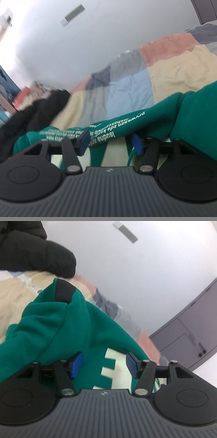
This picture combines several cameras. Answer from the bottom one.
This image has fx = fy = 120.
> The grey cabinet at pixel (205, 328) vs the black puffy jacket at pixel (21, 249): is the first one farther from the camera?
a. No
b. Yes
b
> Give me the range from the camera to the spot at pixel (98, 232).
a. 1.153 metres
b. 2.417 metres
a
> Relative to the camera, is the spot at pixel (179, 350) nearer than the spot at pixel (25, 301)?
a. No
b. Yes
a
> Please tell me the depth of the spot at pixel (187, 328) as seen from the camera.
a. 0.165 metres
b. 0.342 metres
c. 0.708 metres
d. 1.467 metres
d
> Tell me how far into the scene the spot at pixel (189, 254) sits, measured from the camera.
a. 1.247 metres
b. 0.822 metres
a
